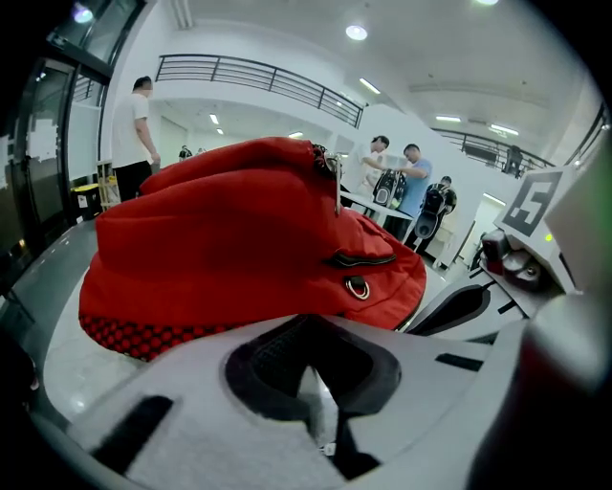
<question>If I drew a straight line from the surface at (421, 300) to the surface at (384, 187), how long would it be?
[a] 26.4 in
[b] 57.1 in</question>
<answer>b</answer>
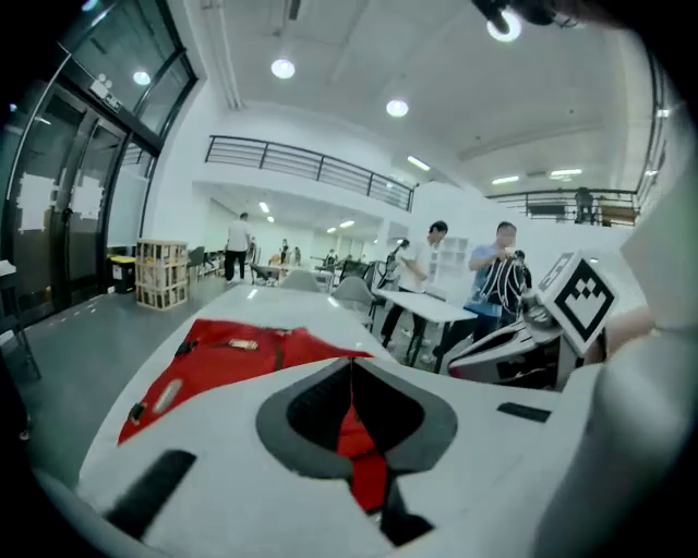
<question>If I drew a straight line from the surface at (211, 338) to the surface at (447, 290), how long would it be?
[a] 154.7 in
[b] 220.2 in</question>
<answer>a</answer>
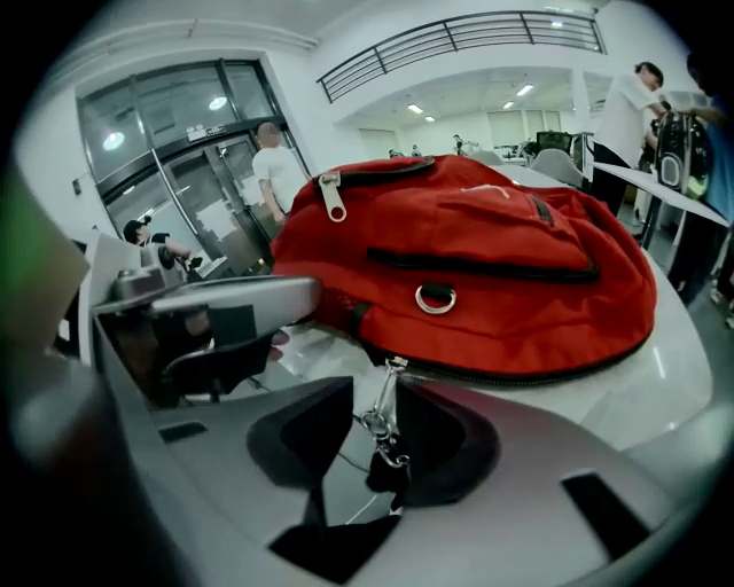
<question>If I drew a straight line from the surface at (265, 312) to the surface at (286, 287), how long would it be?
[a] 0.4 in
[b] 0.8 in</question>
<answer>b</answer>
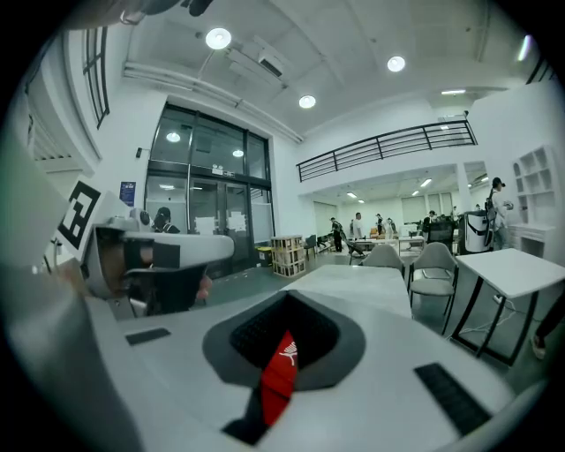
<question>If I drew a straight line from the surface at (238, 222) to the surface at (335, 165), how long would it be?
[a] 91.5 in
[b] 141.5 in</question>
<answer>b</answer>
